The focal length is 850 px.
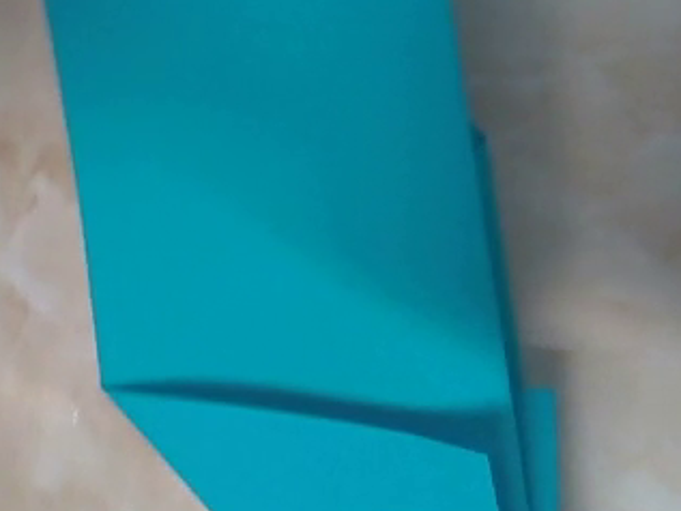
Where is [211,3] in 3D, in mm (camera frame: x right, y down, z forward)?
(-26, -50, 165)

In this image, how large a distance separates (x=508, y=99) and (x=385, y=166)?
24mm

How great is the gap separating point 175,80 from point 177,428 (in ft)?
0.24

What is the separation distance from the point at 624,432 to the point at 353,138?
0.07m

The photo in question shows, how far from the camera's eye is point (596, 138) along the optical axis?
143mm

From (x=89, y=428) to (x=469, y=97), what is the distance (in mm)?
113

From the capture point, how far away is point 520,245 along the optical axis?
149mm

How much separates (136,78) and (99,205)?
1.17 inches

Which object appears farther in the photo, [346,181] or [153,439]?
[153,439]

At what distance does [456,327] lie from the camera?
0.15 m

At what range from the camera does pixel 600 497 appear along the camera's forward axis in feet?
0.48

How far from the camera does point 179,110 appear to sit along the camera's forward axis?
172mm

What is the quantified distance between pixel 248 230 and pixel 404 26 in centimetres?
5.0

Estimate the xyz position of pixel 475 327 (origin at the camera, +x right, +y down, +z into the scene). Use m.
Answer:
(0.023, 0.012, 0.147)

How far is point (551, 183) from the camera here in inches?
5.77

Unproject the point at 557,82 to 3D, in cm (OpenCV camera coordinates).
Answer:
(3.6, -2.9, 14.5)

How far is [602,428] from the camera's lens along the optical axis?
14.6 centimetres

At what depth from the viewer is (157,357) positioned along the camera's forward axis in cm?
18.1

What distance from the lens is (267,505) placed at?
172mm

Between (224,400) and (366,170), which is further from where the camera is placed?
(224,400)

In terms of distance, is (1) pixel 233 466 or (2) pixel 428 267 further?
(1) pixel 233 466
